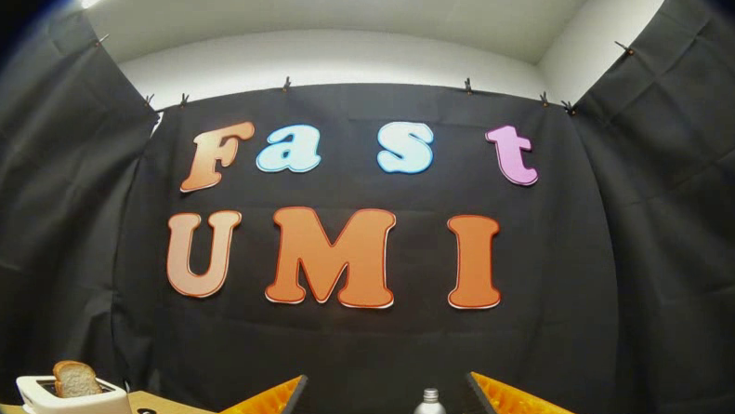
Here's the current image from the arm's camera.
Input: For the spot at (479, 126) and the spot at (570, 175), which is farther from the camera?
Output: When the spot at (479, 126) and the spot at (570, 175) are compared by camera distance, the farther is the spot at (479, 126).
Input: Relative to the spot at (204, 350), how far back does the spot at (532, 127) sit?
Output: The depth offset of the spot at (532, 127) relative to the spot at (204, 350) is 0.44 metres.
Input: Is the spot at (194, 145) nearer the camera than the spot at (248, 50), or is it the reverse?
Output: Depth-wise, of the spot at (194, 145) and the spot at (248, 50), the nearer is the spot at (194, 145).
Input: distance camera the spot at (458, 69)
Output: The scene depth at the spot at (458, 69) is 2.03 metres.
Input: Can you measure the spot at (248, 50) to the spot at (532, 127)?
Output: Taking depth into account, the spot at (248, 50) and the spot at (532, 127) are 2.22 metres apart.
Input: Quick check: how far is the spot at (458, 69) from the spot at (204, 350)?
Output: Straight-line distance, the spot at (458, 69) to the spot at (204, 350): 2.45 metres.
